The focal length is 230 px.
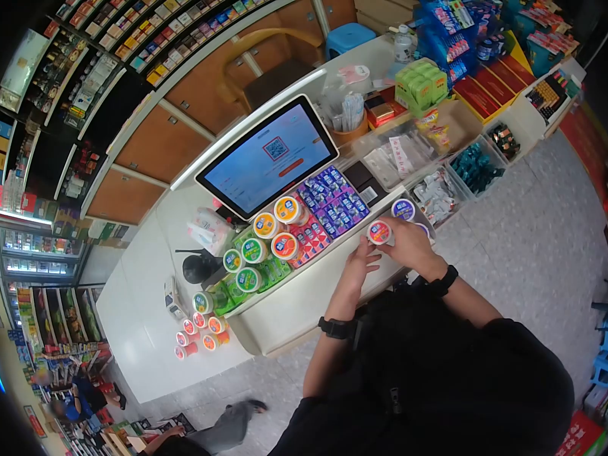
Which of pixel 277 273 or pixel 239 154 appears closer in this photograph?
pixel 239 154

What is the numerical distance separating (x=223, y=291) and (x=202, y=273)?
150 mm

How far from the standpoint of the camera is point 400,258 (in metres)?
0.416

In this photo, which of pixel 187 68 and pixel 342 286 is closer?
pixel 342 286

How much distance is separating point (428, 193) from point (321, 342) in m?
0.512

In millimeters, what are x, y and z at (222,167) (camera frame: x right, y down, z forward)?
(-151, -109, 400)

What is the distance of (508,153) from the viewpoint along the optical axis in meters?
0.639

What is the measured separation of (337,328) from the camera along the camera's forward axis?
1.310ft

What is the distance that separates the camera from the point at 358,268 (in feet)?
1.359

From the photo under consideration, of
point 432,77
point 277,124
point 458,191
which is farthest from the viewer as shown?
point 458,191

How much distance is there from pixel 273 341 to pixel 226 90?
4.657 ft

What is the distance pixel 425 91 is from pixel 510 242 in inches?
55.89

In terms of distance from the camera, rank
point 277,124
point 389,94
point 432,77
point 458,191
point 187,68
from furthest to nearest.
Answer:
point 187,68 > point 458,191 > point 389,94 > point 432,77 > point 277,124

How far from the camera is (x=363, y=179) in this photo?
533mm

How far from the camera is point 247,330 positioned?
652 mm

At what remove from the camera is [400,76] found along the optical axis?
1.442ft

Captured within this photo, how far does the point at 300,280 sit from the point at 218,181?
33.6cm

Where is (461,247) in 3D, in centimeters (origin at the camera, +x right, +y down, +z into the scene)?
(100.8, 12.7, 125.6)

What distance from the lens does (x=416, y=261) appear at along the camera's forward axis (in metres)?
0.391

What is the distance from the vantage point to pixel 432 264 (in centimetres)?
37.6

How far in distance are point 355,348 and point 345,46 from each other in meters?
1.611

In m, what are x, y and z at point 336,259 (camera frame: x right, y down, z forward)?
(0.081, 0.079, 0.584)

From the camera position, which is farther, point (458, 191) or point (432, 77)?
point (458, 191)
